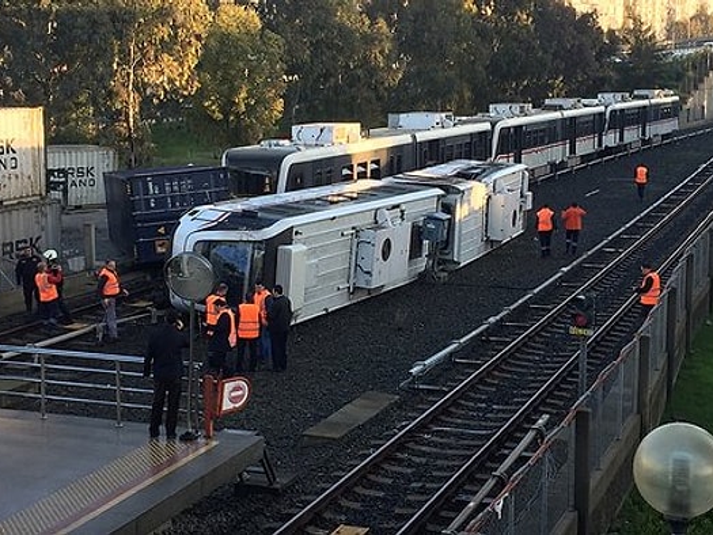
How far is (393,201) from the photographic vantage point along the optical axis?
2447 cm

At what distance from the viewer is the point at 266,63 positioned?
50.1 m

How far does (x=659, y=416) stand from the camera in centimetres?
1788

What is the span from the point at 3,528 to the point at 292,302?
11.2 metres

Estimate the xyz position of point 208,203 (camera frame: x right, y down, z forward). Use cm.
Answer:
(-377, -164, 2928)

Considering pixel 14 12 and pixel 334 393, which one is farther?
pixel 14 12

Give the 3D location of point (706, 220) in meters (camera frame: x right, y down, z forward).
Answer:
(10.41, -1.39, 33.90)

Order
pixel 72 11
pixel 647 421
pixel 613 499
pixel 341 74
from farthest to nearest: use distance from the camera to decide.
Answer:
pixel 341 74
pixel 72 11
pixel 647 421
pixel 613 499

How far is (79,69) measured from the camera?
44938mm

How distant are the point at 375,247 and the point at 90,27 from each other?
24235 mm

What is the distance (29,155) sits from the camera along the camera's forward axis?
27706 mm

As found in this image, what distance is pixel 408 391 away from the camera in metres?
17.8

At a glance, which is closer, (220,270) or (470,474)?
(470,474)

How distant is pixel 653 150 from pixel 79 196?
124ft

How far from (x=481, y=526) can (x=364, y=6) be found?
2561 inches

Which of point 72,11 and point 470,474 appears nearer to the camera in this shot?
point 470,474

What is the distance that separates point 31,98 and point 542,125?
21261 millimetres

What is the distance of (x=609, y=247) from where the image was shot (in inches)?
1271

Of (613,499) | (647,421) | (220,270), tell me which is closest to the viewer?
(613,499)

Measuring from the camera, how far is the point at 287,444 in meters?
15.2

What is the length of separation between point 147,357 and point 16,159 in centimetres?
1616

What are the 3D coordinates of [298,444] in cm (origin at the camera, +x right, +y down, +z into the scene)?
(-77, 234, 1516)

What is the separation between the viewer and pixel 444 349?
64.0ft
